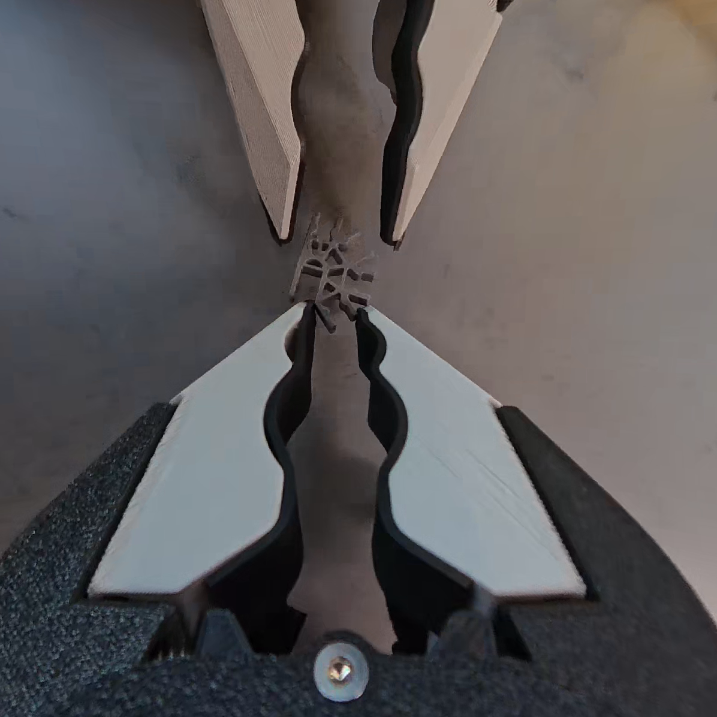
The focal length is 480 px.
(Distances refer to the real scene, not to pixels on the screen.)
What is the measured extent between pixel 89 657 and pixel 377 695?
3.4cm

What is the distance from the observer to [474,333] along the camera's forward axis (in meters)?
0.173

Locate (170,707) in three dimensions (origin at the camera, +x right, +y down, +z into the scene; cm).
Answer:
(-1.9, 3.6, 4.8)

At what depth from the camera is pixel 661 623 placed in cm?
6.2

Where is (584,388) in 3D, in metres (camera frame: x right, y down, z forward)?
(0.082, 0.011, 0.179)

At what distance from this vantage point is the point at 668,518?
17.5cm

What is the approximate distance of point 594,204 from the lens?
201 mm

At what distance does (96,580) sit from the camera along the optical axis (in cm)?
6.3

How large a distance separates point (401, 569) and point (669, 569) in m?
0.037

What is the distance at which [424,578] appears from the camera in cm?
6.9

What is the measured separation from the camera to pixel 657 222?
208 mm

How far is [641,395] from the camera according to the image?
184 millimetres

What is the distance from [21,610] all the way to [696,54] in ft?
1.072

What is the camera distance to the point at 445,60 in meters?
0.129

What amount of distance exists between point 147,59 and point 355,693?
194mm

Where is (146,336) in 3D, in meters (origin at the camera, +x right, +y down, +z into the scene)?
(-0.064, -0.006, 0.143)

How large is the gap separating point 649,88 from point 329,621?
259 mm
